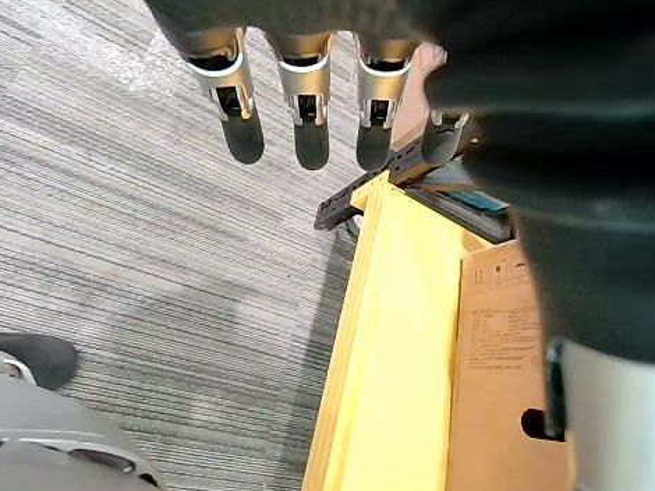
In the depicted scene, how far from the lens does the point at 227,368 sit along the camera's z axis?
621mm

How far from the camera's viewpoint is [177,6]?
8.0cm

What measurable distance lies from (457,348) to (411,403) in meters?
0.097

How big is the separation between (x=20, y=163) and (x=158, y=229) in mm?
177

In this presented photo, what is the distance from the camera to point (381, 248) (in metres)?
0.536

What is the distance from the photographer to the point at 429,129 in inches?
5.82

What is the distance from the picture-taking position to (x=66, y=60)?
0.597 m

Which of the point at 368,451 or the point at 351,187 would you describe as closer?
the point at 368,451

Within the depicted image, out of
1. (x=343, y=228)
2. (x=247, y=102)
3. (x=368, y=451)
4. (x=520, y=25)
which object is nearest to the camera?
(x=520, y=25)

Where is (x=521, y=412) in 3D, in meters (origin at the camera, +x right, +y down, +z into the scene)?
(0.204, 0.174, 0.435)

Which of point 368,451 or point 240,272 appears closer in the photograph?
point 368,451

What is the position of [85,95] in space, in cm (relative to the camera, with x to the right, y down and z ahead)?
(-33.2, -20.7, 60.0)

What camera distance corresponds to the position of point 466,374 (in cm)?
51.5

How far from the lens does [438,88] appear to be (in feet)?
0.200

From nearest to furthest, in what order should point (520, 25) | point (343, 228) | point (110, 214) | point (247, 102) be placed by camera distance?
1. point (520, 25)
2. point (247, 102)
3. point (110, 214)
4. point (343, 228)

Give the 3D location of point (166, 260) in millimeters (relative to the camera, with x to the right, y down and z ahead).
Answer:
(-225, 20, 611)

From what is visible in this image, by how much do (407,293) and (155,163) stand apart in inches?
15.97

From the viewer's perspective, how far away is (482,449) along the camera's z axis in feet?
1.507

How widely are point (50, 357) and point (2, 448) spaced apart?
0.446 m

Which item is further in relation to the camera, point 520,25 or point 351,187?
point 351,187

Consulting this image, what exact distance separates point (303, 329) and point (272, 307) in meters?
0.064

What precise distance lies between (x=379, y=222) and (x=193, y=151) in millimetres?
312

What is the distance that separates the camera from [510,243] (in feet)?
1.724
